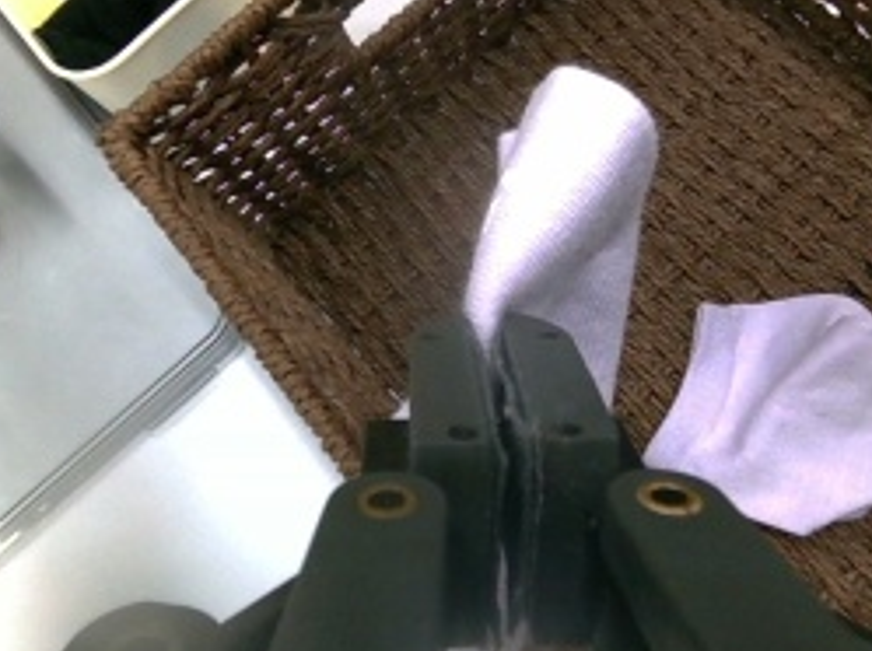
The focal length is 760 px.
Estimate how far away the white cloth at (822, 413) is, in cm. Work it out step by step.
Physical size ≈ 8.1 cm
Endpoints: (779, 525), (862, 310)
Size in the image = √((862 - 779)² + (525 - 310)²) = 230 px
Distance from the camera = focal length × physical size / size in the image = 760 × 8.1 / 230 = 26.8 cm
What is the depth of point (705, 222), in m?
0.318
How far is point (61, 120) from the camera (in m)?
0.398
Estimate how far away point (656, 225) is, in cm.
32.1
